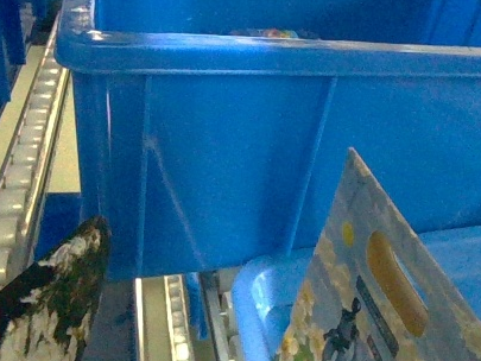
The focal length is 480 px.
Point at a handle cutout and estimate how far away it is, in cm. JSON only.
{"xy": [385, 266], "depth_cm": 18.7}
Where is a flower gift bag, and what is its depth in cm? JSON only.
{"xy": [383, 325], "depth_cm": 18.8}
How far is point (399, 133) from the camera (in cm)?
30.6
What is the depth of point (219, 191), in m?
0.29
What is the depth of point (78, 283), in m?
0.08
